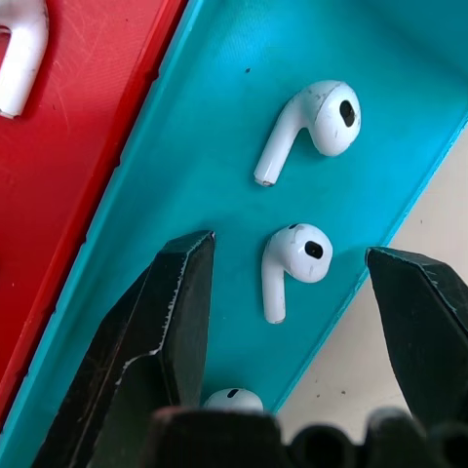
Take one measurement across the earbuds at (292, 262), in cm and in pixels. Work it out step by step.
True size: about 2.4 cm
Opposite edges: (262, 295), (321, 231)
Size in pixels = sqrt((321 - 262)^2 + (295 - 231)^2) = 87 px
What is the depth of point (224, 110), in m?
0.093
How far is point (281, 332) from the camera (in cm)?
11.2
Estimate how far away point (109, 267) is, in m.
0.098
